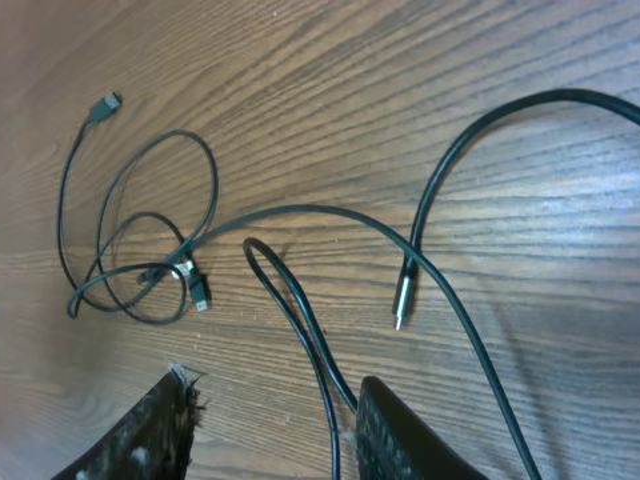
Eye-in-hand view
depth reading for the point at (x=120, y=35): 38.5 centimeters
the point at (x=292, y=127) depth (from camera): 27.5 centimeters
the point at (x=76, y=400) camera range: 45.9 centimeters
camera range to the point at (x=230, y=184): 30.9 centimeters
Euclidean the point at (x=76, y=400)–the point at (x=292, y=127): 40.2 centimeters
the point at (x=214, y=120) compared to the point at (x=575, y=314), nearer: the point at (x=575, y=314)
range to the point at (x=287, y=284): 27.2 centimeters
